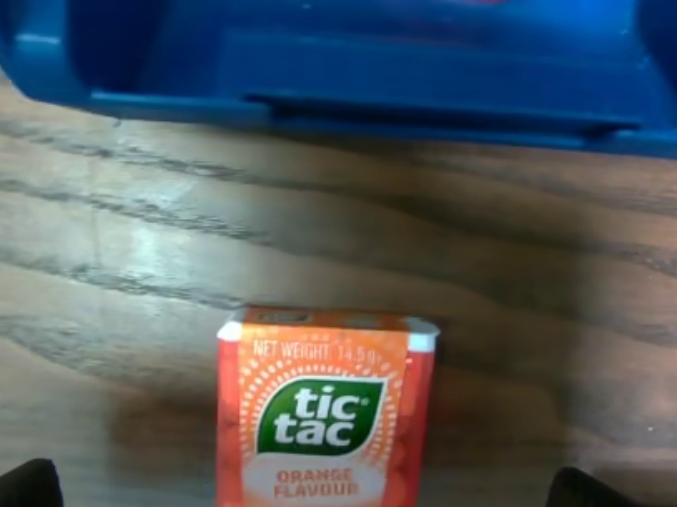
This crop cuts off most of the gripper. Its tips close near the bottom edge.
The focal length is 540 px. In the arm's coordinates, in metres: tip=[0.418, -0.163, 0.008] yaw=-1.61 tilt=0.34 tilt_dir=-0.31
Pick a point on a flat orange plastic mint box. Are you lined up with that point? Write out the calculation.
Flat orange plastic mint box: pixel (320, 457)
Spot straight below the gripper: (293, 494)
Gap right in the picture: about 0.005 m
Gap up in the picture: about 0.008 m
Picture right, in the arm's axes = (cos(yaw), sin(yaw)) = (cos(-1.61), sin(-1.61)) = (-0.039, -0.999)
Picture up, in the arm's axes = (-sin(yaw), cos(yaw)) = (0.999, -0.039)
Move = gap right * picture right + gap up * picture up = 0.005 * (-0.039, -0.999) + 0.008 * (0.999, -0.039) = (0.008, -0.005) m
Goal = tip + move = (0.418, -0.163) + (0.008, -0.005) = (0.426, -0.168) m
Distance to move = sqrt(0.008^2 + (-0.005)^2) = 0.009 m
Lined up (within 0.02 m)? 0.009 < 0.02, so yes
